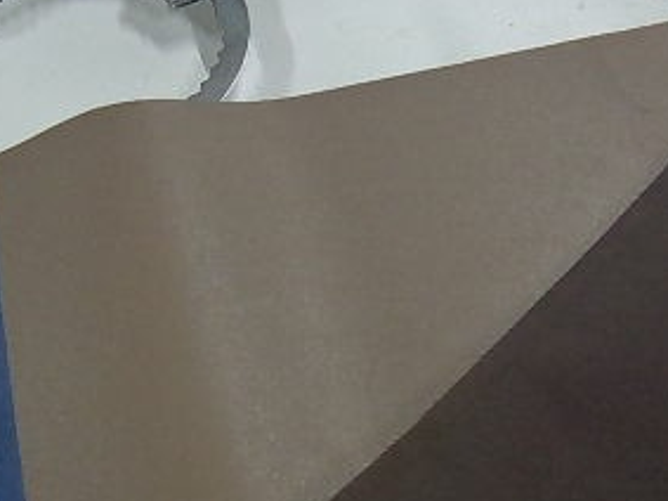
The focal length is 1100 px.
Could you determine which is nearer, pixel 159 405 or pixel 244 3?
pixel 159 405

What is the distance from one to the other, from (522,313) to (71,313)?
12.3 cm

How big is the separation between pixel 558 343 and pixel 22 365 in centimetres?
14.2

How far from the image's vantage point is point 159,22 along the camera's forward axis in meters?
0.52

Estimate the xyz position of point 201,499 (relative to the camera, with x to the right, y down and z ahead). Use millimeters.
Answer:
(-32, 61, 265)

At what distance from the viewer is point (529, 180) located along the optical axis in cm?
32.6

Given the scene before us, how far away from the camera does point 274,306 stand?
0.981 feet

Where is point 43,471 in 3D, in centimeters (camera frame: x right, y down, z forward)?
(-7.3, 5.5, 26.9)

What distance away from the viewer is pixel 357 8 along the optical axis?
1.741 ft

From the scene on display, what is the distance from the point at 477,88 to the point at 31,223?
0.14 meters

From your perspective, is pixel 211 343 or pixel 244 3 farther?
pixel 244 3

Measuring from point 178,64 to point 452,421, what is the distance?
28.0 centimetres

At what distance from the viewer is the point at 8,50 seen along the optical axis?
51.1 cm

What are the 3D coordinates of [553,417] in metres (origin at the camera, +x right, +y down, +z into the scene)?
(0.055, 0.042, 0.278)

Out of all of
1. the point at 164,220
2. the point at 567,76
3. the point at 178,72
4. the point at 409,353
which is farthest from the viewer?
the point at 178,72

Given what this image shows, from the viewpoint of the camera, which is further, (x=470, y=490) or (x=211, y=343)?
(x=211, y=343)

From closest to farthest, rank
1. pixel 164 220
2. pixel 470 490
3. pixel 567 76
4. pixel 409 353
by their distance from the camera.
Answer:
1. pixel 470 490
2. pixel 409 353
3. pixel 164 220
4. pixel 567 76

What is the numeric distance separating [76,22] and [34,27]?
20mm

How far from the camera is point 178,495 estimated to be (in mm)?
265

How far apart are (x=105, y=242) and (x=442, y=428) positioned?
4.33 inches

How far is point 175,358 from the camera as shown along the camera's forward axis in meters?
0.29

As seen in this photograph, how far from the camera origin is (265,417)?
0.913 ft

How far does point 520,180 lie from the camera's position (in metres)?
0.33
